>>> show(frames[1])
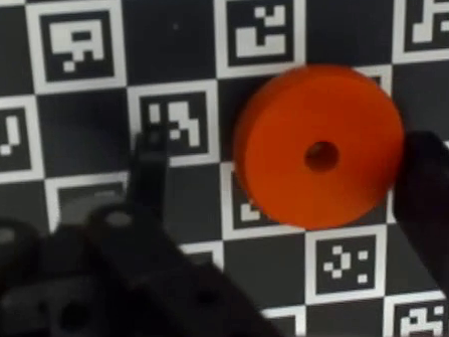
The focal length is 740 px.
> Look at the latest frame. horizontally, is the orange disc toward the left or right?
right
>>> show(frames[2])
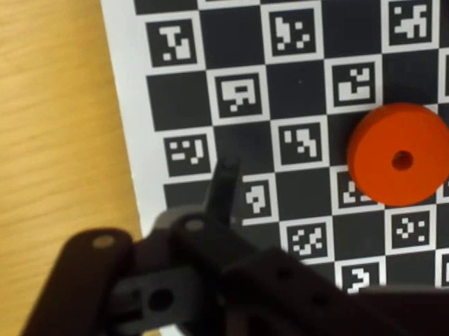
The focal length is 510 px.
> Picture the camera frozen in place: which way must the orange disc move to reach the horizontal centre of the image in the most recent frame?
left
